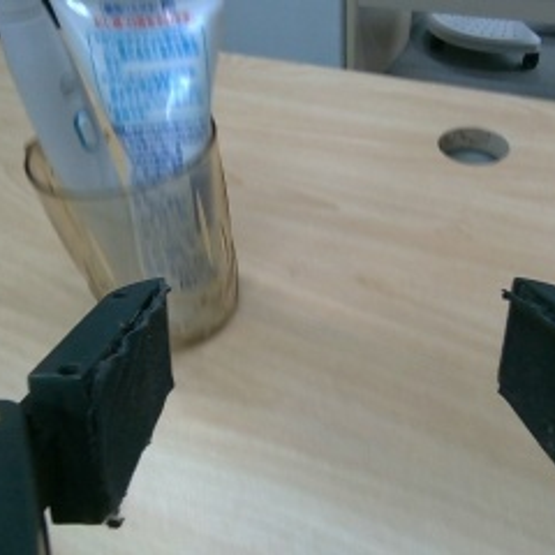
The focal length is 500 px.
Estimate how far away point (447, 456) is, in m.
0.204
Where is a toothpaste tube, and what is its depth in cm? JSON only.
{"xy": [142, 40], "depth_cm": 17.9}
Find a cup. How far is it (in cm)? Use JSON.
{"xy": [144, 232], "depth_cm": 20.2}
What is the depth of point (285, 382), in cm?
23.4
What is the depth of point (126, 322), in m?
0.081
